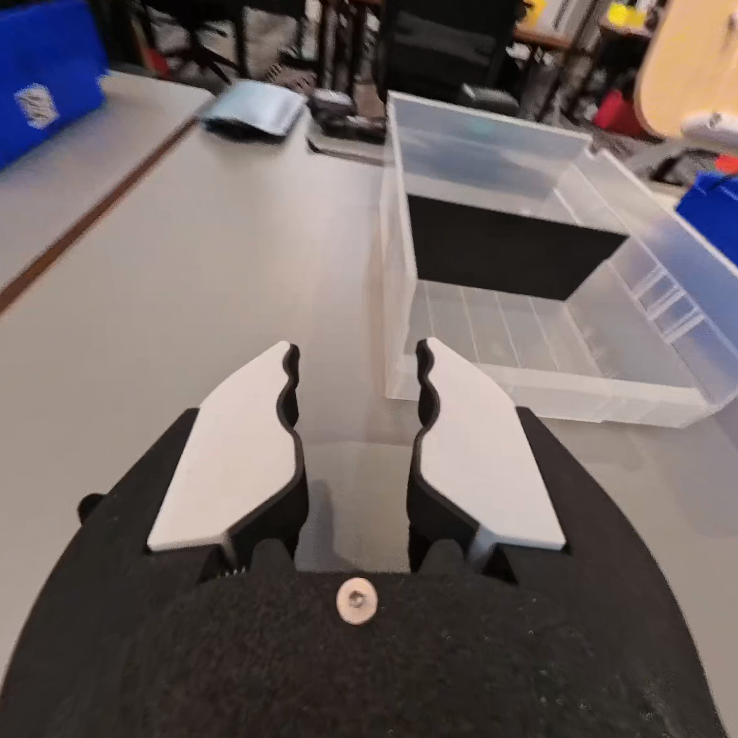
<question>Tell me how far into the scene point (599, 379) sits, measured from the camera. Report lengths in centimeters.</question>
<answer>Roughly 20.2 cm from the viewpoint.</answer>
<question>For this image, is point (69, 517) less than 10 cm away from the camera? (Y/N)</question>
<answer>N.</answer>
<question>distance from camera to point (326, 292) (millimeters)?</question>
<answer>Point (326, 292) sits about 285 mm away.</answer>
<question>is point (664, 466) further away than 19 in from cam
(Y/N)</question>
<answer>N.</answer>
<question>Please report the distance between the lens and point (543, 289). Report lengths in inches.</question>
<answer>Depth: 12.7 in.</answer>
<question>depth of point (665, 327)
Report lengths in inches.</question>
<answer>It's about 9.6 in away.</answer>
